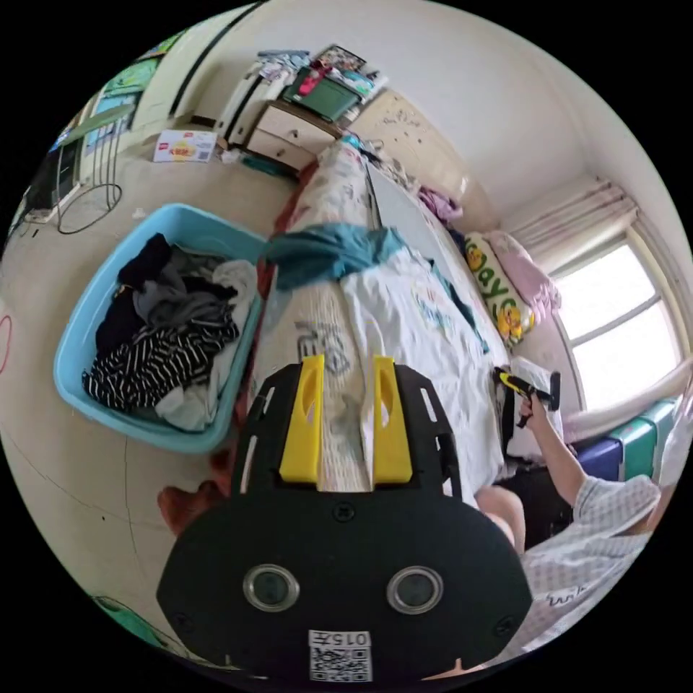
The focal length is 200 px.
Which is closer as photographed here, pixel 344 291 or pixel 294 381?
pixel 294 381

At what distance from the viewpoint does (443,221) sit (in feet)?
5.062

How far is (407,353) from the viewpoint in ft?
1.026

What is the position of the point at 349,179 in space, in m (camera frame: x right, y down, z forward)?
(0.005, -0.633, 0.572)

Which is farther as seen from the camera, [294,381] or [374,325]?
[374,325]

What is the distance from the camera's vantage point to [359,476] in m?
0.189

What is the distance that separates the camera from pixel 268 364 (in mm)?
224

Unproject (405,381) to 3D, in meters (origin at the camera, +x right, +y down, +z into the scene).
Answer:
(0.029, 0.014, 0.099)

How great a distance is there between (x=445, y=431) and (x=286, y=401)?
0.230ft

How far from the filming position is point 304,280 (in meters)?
0.272

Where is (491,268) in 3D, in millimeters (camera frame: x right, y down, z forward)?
(1128, -678, 1280)

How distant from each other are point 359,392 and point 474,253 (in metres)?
1.845

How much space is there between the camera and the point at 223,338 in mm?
391

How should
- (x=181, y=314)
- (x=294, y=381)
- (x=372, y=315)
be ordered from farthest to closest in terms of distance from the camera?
(x=181, y=314), (x=372, y=315), (x=294, y=381)

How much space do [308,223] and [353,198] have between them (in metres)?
0.284

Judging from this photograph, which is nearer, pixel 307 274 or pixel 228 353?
pixel 307 274

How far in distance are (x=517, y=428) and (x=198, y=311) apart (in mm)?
1032

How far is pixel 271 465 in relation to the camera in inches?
2.45

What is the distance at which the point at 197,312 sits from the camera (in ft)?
1.292

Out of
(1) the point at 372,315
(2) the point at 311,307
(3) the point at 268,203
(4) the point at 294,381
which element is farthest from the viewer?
(3) the point at 268,203

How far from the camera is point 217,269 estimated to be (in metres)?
0.493

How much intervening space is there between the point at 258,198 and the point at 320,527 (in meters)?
1.325

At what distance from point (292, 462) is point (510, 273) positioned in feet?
5.890
